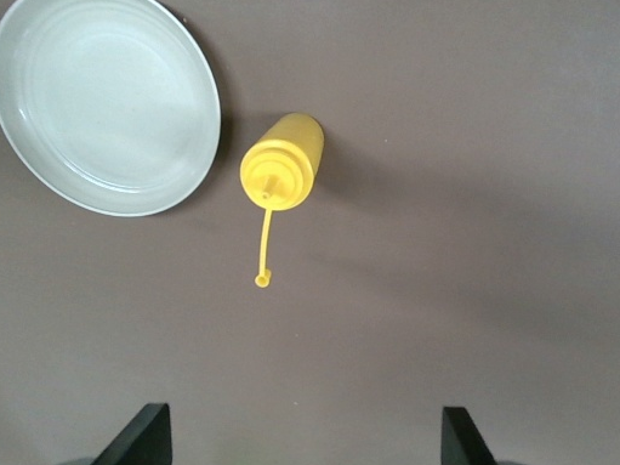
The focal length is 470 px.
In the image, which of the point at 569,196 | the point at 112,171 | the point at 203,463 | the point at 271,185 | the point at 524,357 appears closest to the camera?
the point at 271,185

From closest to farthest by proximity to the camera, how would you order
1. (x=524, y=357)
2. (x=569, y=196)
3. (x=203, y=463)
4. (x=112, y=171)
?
(x=569, y=196) < (x=112, y=171) < (x=524, y=357) < (x=203, y=463)

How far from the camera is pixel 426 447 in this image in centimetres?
56.1

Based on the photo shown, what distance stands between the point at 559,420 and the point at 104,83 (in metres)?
0.603

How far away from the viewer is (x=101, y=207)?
1.510 feet

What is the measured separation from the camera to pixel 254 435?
0.577 m

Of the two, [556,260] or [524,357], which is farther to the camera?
[524,357]

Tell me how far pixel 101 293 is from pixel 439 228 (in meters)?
0.365

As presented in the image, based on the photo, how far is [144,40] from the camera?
41.4 centimetres

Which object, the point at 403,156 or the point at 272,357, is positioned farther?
the point at 272,357

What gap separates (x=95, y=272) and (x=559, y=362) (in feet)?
1.693

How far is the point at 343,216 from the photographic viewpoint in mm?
459

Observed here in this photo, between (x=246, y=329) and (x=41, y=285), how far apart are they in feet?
0.742

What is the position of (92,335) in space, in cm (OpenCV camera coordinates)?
(-24.5, 11.7, 54.3)

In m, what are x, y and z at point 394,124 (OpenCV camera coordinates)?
(0.077, -0.097, 0.422)

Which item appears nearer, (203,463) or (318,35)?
(318,35)

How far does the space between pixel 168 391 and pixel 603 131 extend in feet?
1.769

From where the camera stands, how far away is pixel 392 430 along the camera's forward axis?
1.822 ft

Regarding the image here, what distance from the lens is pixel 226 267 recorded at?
494 mm

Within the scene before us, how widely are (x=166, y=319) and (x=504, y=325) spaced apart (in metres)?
0.368

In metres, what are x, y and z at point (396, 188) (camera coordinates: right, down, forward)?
(0.082, -0.041, 0.443)

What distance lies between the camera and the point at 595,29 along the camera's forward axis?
14.90 inches

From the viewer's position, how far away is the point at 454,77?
40.3cm
